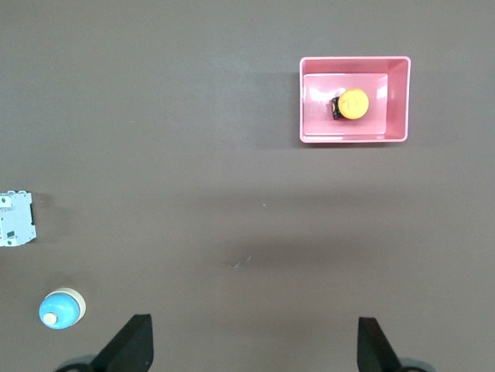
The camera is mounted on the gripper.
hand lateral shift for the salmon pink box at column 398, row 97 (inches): right by 6.9
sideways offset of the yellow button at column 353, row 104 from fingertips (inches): right by 4.1
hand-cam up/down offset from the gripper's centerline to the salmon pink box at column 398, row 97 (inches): up by 6.4
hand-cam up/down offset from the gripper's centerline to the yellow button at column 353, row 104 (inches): up by 5.7
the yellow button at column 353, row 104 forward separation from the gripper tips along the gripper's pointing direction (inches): 11.7
